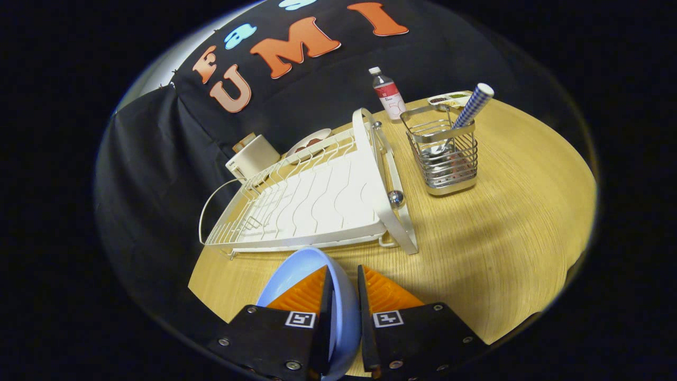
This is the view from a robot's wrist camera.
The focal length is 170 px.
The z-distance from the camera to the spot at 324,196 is 30.2 cm.
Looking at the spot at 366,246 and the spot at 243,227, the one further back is the spot at 243,227.
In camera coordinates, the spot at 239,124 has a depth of 71.8 cm.
